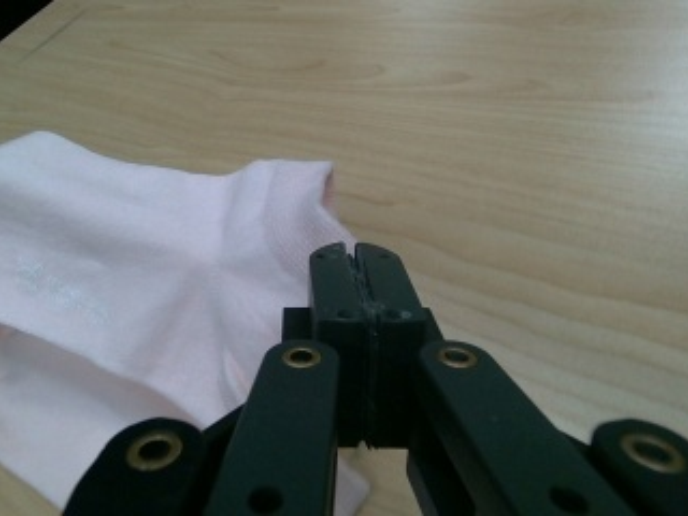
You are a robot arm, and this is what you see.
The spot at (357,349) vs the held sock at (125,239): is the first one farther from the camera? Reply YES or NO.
NO
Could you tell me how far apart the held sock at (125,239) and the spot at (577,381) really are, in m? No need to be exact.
0.15 m
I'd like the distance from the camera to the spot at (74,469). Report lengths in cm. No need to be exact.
17 cm
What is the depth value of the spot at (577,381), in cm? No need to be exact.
15 cm
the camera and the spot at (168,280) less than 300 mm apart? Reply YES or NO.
YES
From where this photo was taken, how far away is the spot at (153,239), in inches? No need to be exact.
5 in
